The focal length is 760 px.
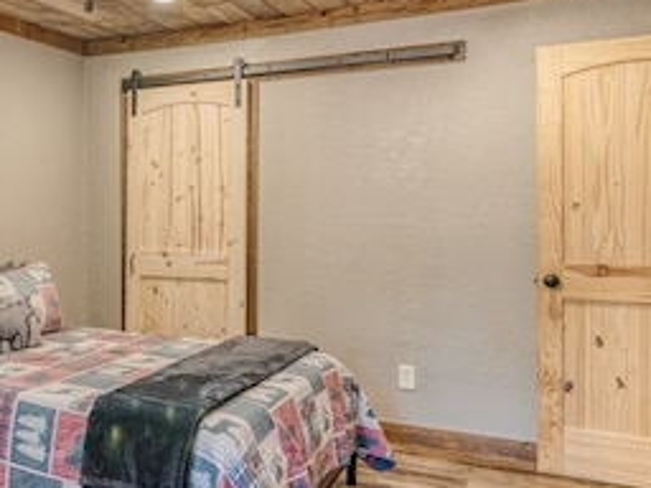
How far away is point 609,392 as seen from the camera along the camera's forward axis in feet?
13.6

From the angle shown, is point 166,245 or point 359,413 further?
point 166,245

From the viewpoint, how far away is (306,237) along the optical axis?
4.72 metres

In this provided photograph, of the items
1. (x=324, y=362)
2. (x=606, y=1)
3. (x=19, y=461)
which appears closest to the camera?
(x=19, y=461)

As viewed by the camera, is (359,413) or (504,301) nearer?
(359,413)

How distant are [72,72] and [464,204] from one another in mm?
2713

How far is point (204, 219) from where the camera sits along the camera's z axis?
16.0ft

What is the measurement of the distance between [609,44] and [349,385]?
2.06 m

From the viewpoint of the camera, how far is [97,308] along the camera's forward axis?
5242 mm

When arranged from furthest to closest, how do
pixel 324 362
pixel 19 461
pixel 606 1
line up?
1. pixel 606 1
2. pixel 324 362
3. pixel 19 461

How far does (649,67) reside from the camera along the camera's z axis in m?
3.98

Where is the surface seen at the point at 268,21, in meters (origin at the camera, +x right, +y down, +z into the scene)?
(-0.36, -1.39, 4.67)

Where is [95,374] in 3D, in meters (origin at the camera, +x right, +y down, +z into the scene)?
(-0.95, 0.54, 3.06)

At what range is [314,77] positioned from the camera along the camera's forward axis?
4.65 metres

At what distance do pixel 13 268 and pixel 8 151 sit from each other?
0.81 meters

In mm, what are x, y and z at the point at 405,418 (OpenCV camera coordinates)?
(396, 953, 4597)

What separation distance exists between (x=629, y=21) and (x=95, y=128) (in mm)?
3255

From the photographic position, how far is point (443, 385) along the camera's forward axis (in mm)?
4504

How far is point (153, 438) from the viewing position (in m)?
2.44

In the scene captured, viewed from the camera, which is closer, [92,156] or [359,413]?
[359,413]

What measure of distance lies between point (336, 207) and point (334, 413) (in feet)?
5.24

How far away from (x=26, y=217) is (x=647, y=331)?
340 cm

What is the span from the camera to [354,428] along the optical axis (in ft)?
11.8
